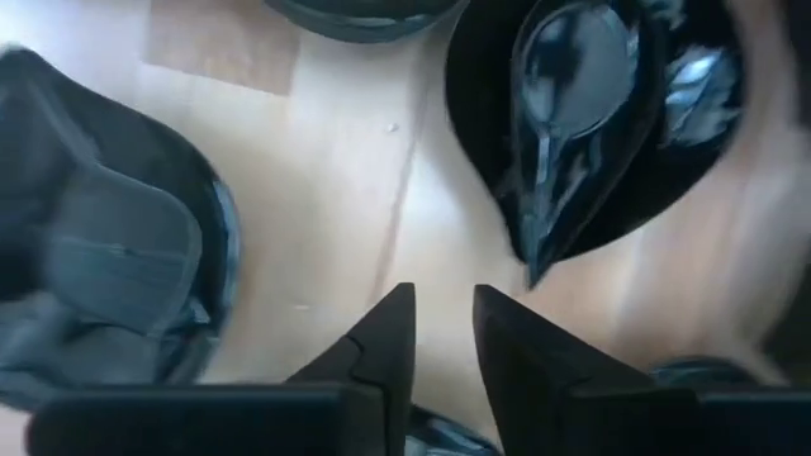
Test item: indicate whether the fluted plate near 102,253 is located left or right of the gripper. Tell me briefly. Left, that's it.
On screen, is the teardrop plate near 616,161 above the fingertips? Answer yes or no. Yes.
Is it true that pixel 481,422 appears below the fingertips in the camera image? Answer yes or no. Yes.
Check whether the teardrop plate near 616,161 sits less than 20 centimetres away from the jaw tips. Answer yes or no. yes
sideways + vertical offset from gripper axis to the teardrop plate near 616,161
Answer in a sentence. Shift 5.2 centimetres right and 3.1 centimetres up.
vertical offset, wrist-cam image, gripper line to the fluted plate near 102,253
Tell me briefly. Around 0.4 centimetres up, I think.
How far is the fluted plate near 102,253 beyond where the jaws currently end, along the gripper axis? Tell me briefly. 1.8 centimetres ahead.
